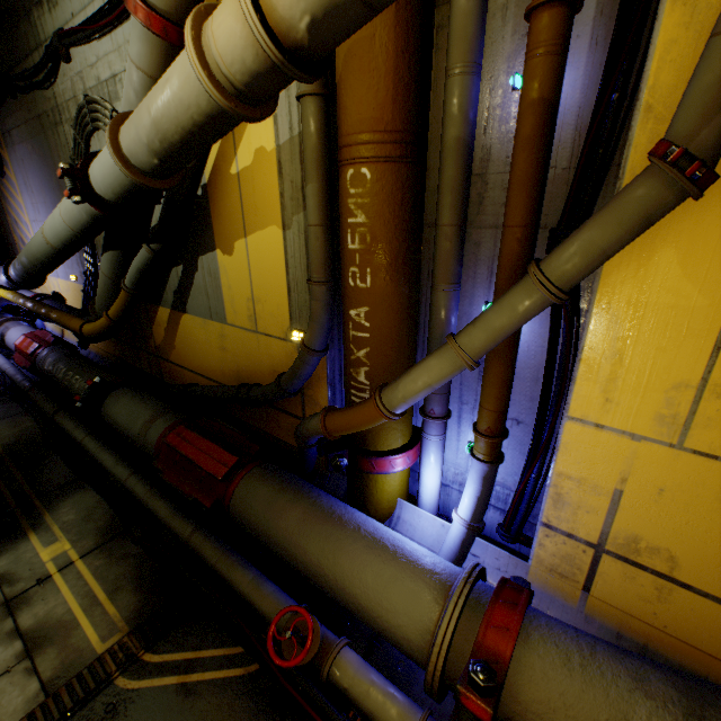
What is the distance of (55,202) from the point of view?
7.64 meters

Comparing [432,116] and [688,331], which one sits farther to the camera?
[432,116]

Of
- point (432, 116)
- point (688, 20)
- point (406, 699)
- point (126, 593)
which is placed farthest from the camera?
point (126, 593)

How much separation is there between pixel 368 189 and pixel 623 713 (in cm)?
368

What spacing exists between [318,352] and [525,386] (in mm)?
2050

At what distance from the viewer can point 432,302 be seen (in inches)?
125

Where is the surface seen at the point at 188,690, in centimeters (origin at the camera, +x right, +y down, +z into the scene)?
(-133, 255, 279)

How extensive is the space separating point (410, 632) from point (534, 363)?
2353 mm

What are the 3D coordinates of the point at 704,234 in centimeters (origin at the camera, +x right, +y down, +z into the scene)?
(190, -69, 199)

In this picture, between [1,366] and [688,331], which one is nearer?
[688,331]

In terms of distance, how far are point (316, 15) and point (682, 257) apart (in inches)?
93.4

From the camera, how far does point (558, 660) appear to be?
224cm

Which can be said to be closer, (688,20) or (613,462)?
(688,20)

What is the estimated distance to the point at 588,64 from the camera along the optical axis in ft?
7.86

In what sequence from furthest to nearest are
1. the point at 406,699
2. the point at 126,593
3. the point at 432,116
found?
the point at 126,593, the point at 432,116, the point at 406,699

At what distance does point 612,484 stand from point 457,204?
2.41m

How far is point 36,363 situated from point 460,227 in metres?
9.14

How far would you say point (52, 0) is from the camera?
17.4 ft

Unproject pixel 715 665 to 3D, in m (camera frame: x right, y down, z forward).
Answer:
(2.58, 2.21, 2.62)

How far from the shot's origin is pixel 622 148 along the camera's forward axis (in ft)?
7.94

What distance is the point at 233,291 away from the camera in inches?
189

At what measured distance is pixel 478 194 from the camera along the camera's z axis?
304 centimetres

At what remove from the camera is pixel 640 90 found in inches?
77.7
